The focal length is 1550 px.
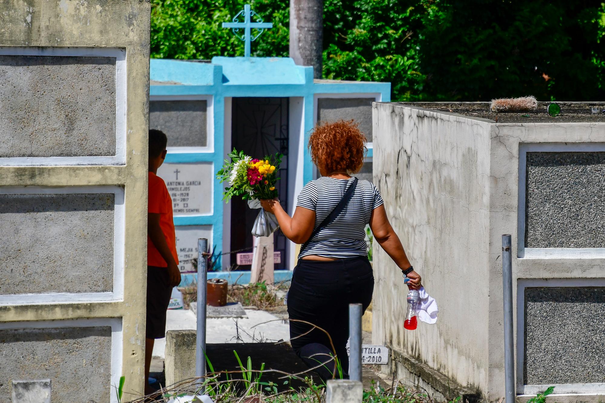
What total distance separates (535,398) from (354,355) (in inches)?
94.4

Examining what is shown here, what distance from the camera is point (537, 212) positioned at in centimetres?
812

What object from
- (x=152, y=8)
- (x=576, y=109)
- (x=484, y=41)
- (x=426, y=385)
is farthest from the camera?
(x=152, y=8)

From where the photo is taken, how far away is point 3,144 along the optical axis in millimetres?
7418

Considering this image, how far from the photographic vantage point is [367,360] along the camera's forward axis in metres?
9.02

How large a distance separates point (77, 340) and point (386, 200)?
3792 mm

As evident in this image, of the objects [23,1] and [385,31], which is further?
[385,31]

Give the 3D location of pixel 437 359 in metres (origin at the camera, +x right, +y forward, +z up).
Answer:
(0.83, 9.52, -0.97)

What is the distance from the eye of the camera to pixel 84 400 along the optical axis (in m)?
7.93

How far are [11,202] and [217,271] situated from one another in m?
10.4

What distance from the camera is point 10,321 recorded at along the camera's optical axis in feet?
25.0

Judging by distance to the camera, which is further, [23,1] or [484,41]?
[484,41]

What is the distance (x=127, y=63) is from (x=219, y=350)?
406 cm

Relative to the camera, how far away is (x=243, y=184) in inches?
335

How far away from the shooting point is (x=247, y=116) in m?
19.0

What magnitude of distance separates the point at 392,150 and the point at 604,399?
10.0 ft

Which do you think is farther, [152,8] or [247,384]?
[152,8]

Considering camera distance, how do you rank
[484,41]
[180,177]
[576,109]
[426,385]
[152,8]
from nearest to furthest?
[426,385] → [576,109] → [180,177] → [484,41] → [152,8]

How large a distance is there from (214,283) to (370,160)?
10.9 ft

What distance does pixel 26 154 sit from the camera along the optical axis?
747 centimetres

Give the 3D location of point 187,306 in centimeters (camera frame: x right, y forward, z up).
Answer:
(-118, 1595, -108)

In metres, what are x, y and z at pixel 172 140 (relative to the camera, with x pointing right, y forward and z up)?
(-1.41, 16.89, 0.67)

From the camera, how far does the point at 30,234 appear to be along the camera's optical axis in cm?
757
